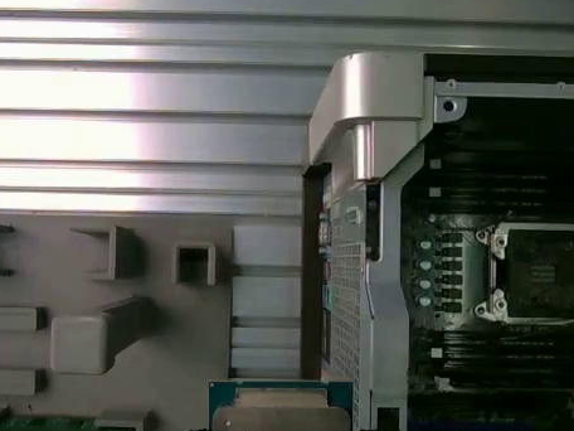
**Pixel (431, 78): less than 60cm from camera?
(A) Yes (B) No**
(A) Yes

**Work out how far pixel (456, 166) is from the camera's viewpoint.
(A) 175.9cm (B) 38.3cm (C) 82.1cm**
(B) 38.3cm

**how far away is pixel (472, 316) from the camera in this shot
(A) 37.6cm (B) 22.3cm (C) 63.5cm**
(A) 37.6cm

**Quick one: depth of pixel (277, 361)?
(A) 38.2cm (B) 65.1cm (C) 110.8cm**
(A) 38.2cm

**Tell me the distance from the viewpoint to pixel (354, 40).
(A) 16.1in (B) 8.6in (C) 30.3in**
(A) 16.1in

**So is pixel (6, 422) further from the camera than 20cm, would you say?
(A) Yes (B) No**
(A) Yes

